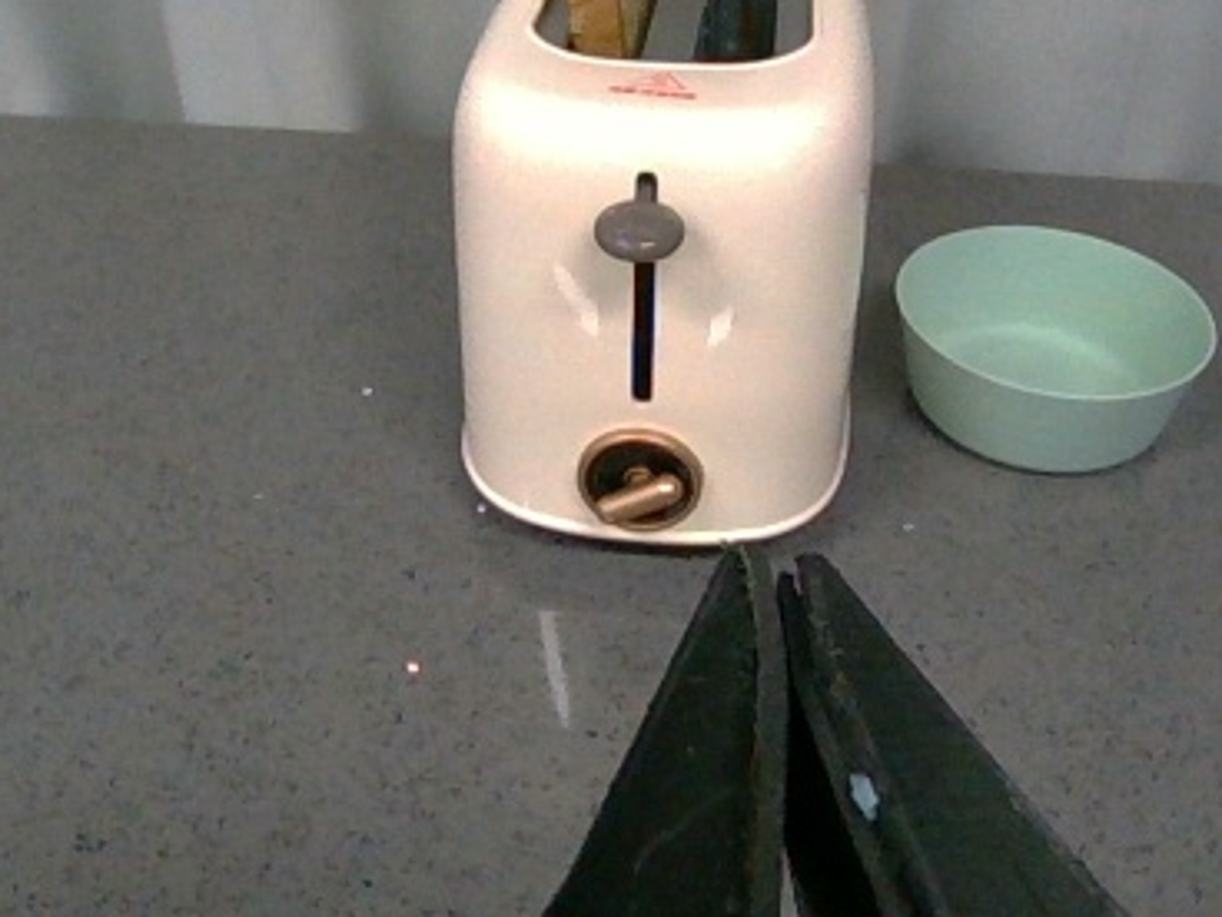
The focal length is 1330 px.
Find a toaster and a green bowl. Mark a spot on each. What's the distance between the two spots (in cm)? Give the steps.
Toaster: at (665, 201), depth ~ 36.3 cm
Green bowl: at (1057, 347), depth ~ 56.1 cm
Difference in the image plane ~ 17.4 cm
Depth difference = 56.1 - 36.3 = 19.8 cm
Distance = sqrt(difference in the image plane**2 + depth difference**2) = sqrt(17.4**2 + 19.8**2) = 26.4 cm
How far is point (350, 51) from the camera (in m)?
0.716
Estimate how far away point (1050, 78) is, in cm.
69.3
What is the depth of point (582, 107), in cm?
36.8
